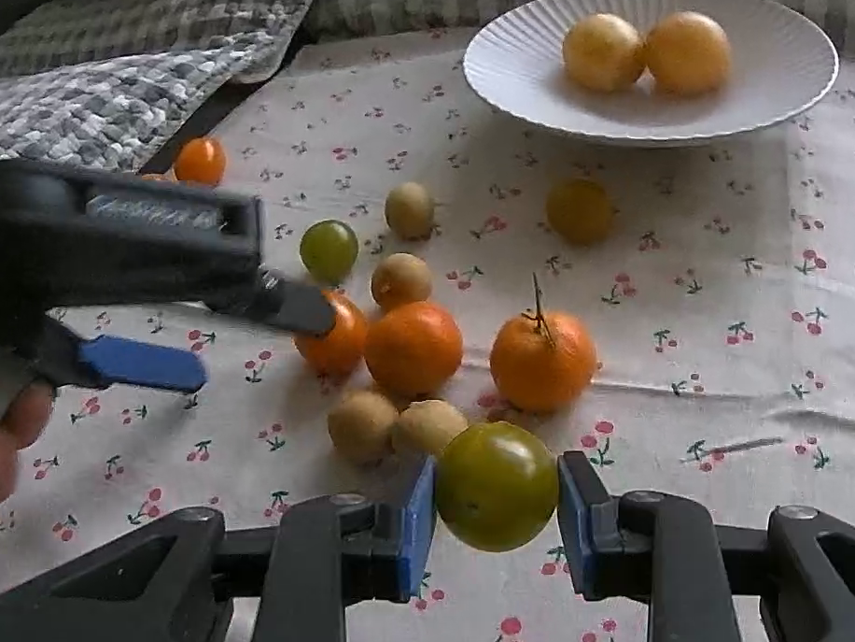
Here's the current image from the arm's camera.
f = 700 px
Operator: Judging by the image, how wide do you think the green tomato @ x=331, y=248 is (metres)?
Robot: Maybe 0.028 metres.
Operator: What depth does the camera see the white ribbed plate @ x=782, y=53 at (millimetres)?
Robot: It's about 362 millimetres away.
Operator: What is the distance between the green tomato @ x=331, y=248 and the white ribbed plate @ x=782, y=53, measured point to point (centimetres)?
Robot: Close to 27.5 centimetres.
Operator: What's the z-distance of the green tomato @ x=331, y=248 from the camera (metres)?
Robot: About 0.315 metres from the camera.
